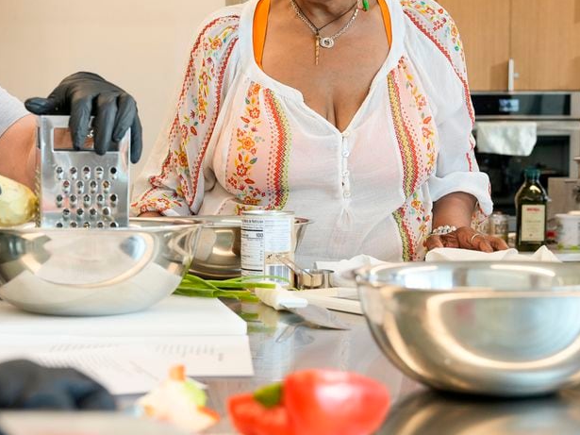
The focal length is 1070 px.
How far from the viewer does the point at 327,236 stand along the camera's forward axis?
7.33 ft

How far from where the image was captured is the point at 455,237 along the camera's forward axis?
2.00m

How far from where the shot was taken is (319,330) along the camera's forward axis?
1.35 m

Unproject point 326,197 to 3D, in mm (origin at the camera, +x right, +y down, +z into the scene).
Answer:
(73, -40, 2239)

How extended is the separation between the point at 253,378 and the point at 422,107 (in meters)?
1.39

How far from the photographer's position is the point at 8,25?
6.09 m

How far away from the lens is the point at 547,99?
584cm

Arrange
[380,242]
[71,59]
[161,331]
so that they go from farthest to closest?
[71,59]
[380,242]
[161,331]

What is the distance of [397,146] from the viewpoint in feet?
7.44

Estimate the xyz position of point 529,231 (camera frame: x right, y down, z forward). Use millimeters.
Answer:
(688, 42, 3240)

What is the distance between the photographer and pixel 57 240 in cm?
124

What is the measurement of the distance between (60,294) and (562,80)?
5.05 metres

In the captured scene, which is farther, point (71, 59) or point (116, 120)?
point (71, 59)

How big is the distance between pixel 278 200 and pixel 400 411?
4.42ft

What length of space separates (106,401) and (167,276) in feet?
2.24

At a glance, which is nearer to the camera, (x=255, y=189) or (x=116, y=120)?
(x=116, y=120)

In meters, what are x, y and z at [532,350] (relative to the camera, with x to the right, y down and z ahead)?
(0.20, 0.11, 0.92)

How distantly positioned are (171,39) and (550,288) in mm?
5619

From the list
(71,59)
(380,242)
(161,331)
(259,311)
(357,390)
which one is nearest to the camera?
(357,390)

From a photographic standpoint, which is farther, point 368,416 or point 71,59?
point 71,59

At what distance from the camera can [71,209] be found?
138 cm

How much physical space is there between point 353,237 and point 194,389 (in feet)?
4.58

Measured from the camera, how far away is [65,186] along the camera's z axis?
1.39m
